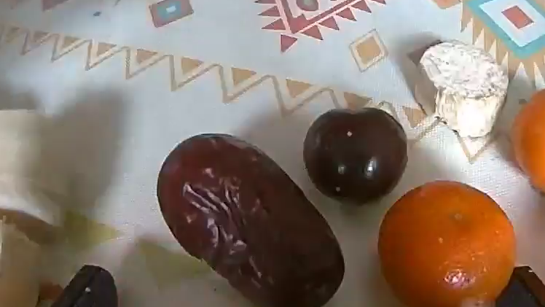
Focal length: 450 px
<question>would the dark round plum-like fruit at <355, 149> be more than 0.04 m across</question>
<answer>no</answer>
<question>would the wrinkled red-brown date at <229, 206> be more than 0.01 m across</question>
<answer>yes</answer>
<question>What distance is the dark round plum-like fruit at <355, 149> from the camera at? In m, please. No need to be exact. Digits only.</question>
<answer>0.11</answer>
